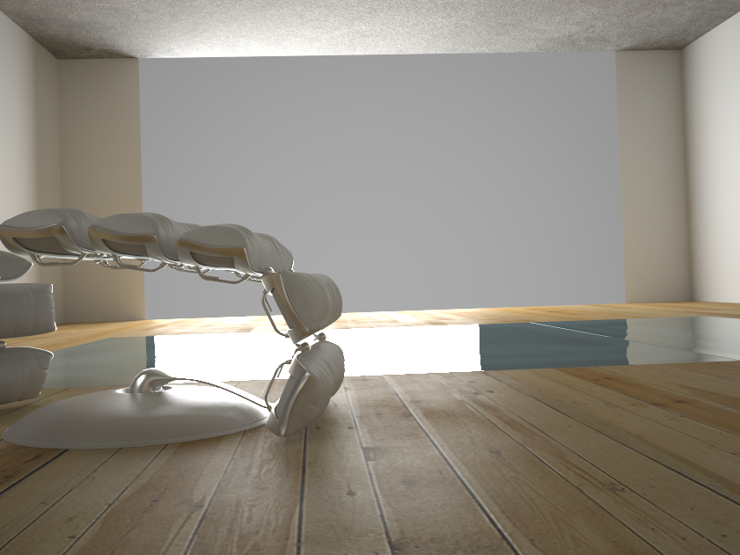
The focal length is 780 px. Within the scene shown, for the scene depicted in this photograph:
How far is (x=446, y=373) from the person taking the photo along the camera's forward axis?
2314 millimetres

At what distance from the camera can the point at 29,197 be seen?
6.42 meters

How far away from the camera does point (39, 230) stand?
1.37 meters

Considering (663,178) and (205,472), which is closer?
(205,472)

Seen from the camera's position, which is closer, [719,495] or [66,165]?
[719,495]

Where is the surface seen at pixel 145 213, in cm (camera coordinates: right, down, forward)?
(-42, -12, 147)

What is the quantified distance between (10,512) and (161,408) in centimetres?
50

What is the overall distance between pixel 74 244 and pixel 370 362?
56.4 inches

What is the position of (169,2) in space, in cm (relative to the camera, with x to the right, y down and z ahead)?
(-152, -208, 586)

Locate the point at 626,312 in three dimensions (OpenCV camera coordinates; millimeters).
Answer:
(1858, 254, 5654)

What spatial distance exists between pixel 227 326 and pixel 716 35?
4.98m

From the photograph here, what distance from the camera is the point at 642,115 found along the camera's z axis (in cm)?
755

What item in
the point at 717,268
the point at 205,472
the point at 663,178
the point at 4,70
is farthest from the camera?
the point at 663,178

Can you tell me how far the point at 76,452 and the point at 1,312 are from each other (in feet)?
1.90

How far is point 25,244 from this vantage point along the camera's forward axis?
4.62ft

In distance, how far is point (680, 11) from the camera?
6467 mm

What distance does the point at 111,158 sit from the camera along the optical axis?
723 centimetres

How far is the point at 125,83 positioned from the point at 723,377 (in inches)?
254

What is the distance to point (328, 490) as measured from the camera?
104cm

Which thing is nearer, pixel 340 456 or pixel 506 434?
pixel 340 456

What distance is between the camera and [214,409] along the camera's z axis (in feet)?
4.98

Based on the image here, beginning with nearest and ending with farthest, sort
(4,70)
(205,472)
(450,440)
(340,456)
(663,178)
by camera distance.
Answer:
(205,472) → (340,456) → (450,440) → (4,70) → (663,178)

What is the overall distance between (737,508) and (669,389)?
39.0 inches
